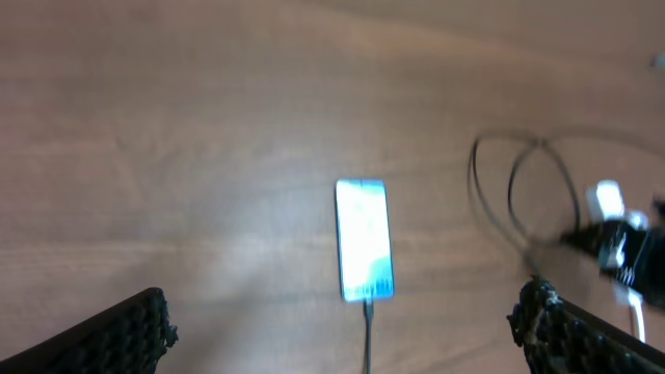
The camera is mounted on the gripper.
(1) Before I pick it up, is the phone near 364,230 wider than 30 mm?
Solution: yes
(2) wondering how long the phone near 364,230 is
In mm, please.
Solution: 162
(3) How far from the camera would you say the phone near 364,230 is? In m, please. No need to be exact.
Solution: 0.47
